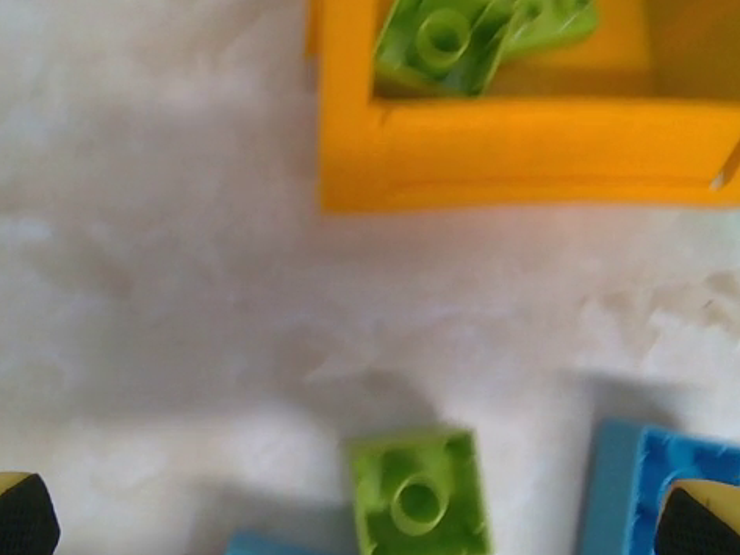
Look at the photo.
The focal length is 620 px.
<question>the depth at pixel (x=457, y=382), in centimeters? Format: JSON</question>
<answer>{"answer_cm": 17.7}</answer>
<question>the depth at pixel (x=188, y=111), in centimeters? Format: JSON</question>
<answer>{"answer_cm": 17.3}</answer>
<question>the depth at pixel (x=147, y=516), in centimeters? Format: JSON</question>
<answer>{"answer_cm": 15.8}</answer>
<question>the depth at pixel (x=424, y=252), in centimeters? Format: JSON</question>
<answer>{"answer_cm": 18.0}</answer>
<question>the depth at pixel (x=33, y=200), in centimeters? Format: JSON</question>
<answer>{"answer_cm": 16.3}</answer>
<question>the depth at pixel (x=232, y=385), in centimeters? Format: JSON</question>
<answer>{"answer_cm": 16.6}</answer>
